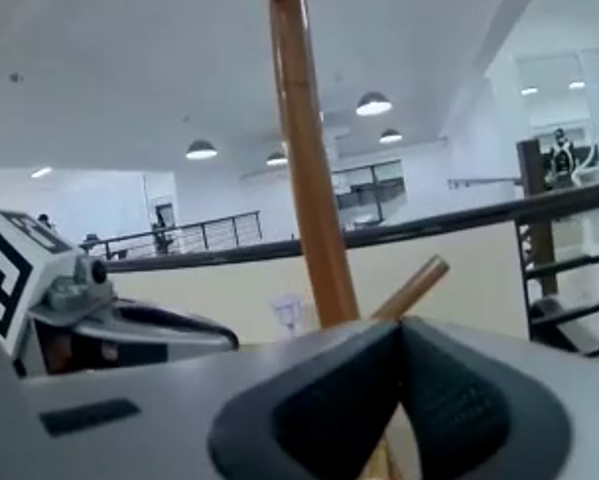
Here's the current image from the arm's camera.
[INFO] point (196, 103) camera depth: 513.6 centimetres.
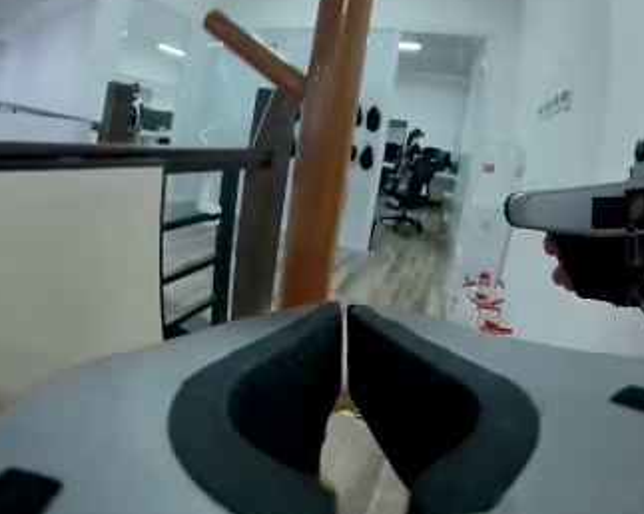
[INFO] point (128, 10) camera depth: 205.8 centimetres.
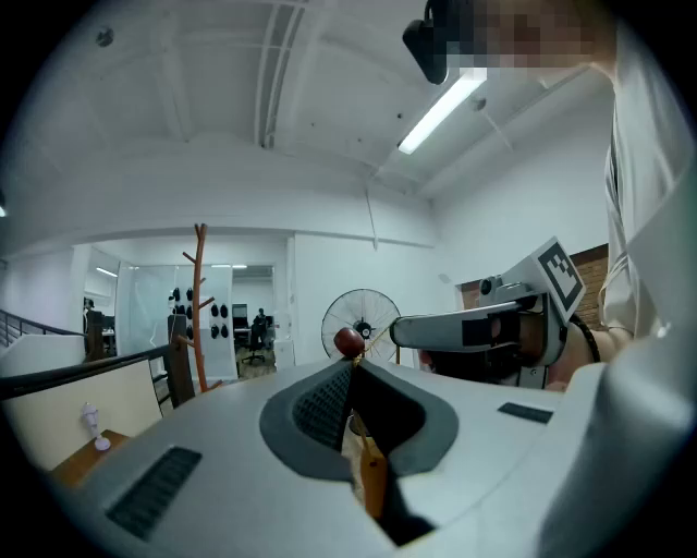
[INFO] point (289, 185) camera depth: 180.5 centimetres.
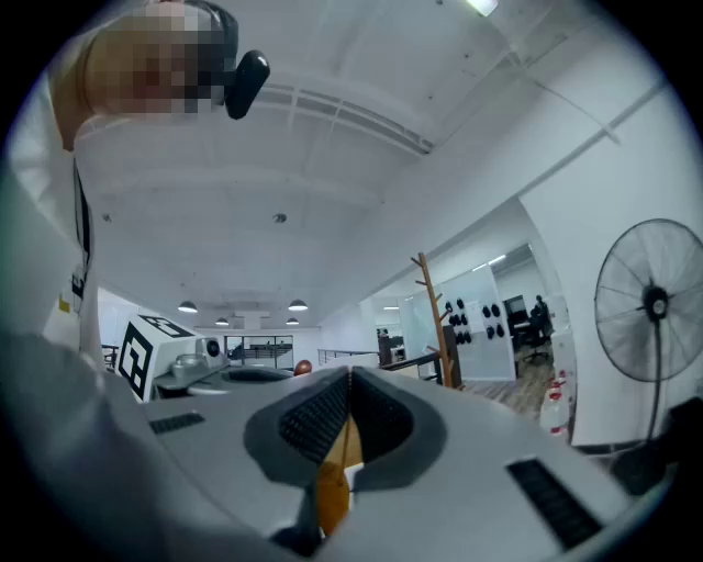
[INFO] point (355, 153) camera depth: 199.2 centimetres.
